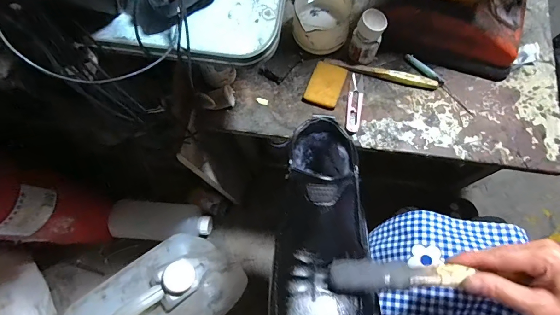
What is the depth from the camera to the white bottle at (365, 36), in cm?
48.0
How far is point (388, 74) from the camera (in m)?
0.497
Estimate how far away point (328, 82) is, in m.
0.488
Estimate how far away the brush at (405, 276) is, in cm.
28.6
